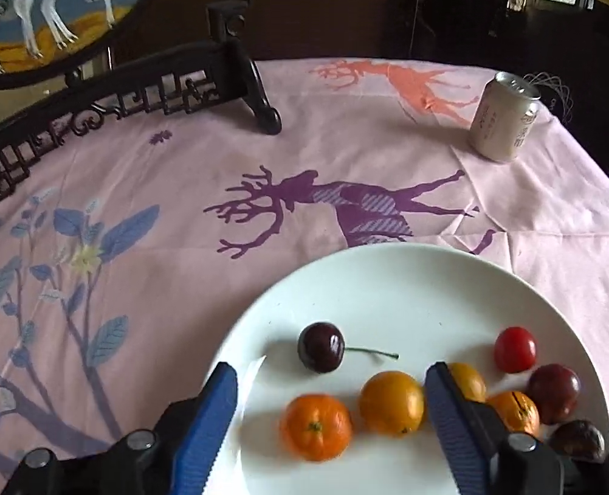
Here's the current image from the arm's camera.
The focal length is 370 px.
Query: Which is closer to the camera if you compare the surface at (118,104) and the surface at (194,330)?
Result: The surface at (194,330)
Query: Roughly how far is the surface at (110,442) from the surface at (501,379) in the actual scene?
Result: 25.8 cm
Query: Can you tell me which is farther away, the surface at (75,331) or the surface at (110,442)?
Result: The surface at (75,331)
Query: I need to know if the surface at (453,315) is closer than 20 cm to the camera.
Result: No
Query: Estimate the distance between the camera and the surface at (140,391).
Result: 21.0 cm
